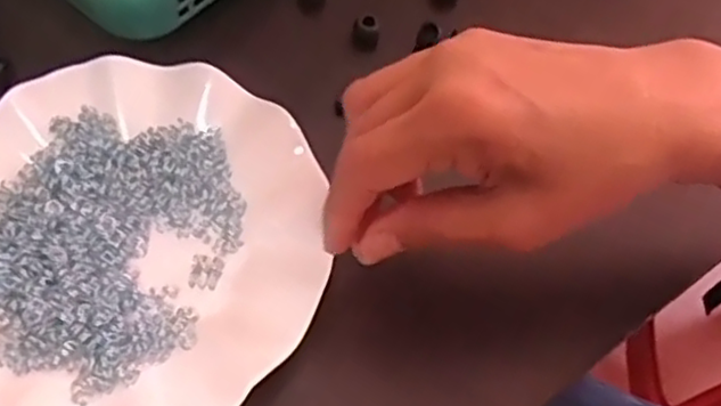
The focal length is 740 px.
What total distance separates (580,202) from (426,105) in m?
0.06

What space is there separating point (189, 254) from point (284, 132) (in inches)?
2.95

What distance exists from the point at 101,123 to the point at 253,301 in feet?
0.40

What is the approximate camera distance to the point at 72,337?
31.5 cm

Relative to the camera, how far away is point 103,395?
0.30 metres

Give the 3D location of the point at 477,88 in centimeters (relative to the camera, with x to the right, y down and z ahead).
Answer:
(3.7, -3.6, 24.1)

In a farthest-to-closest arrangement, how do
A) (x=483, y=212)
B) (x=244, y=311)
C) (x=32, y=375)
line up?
1. (x=244, y=311)
2. (x=32, y=375)
3. (x=483, y=212)

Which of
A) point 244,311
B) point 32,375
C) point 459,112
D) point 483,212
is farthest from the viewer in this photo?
point 244,311

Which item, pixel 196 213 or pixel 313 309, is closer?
pixel 313 309

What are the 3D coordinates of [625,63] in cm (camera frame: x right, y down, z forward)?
(9.0, -4.7, 26.2)

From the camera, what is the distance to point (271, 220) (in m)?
0.35

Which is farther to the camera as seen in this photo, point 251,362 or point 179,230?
point 179,230

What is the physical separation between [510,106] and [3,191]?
0.24m

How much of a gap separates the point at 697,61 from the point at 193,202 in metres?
0.22

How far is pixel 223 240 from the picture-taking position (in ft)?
1.17

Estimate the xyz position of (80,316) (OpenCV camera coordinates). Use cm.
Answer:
(-12.3, 5.0, 31.9)

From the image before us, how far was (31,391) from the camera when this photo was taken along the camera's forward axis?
0.984ft

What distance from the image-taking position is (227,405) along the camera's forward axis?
302mm

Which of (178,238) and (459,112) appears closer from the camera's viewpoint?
(459,112)

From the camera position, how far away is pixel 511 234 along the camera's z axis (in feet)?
0.86

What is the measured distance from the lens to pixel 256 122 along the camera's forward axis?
1.213 ft

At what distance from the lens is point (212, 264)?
34.5 cm

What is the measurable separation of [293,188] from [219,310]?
6.8cm
